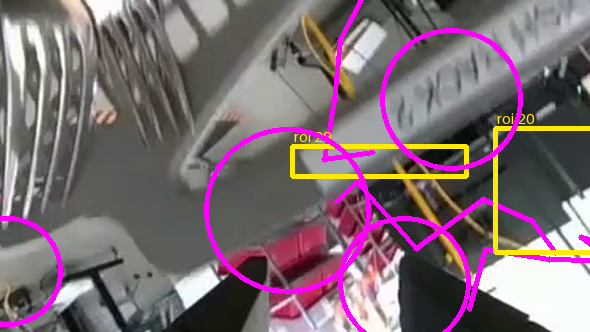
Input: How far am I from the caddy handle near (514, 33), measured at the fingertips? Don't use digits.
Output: Seven centimetres
